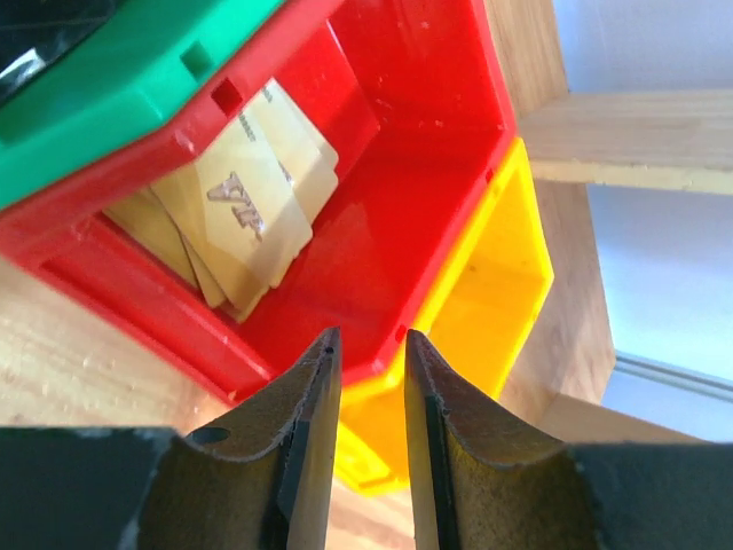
<question>What distance separates the spot at pixel (665,250) from the camera (centimeters)?</question>
<answer>Approximately 64.7 centimetres.</answer>
<question>If you measured straight from the spot at pixel (13,24) to the spot at pixel (5,185) with a ruler, what would you get (centimeters)?</question>
<answer>Approximately 5.5 centimetres.</answer>
<question>How far off is the spot at pixel (570,171) from whoever took this picture (centimeters)?</question>
<answer>Approximately 30.9 centimetres.</answer>
<question>From this vantage point, how far off is the spot at pixel (309,228) (centimeters)?</question>
<answer>Approximately 24.1 centimetres.</answer>
